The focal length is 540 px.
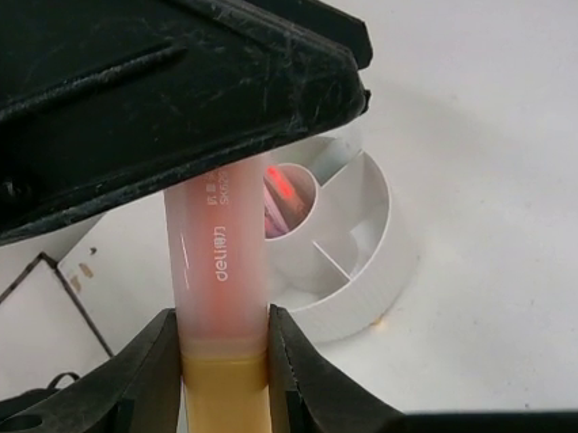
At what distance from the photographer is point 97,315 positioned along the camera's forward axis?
54.5 cm

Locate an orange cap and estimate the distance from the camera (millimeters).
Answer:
(228,417), 136 millimeters

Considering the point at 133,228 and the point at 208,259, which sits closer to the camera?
the point at 208,259

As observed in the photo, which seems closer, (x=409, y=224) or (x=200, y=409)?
(x=200, y=409)

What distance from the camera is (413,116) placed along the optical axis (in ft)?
1.679

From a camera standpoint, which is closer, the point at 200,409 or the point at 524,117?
the point at 200,409

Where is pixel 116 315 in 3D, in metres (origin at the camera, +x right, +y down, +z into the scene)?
(-0.178, 0.102, 0.534)

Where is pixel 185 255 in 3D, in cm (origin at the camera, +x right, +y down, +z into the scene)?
(-2.5, 1.0, 12.8)

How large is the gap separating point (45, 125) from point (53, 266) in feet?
1.822

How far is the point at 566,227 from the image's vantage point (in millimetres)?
407

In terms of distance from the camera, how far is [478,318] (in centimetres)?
39.8

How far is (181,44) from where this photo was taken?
102 mm

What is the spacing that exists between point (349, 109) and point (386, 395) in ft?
1.089

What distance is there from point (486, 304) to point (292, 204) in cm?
16.1

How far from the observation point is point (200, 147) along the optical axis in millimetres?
108

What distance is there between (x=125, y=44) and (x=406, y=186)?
0.397 metres

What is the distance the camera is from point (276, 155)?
42.4cm

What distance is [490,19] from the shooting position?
532 millimetres
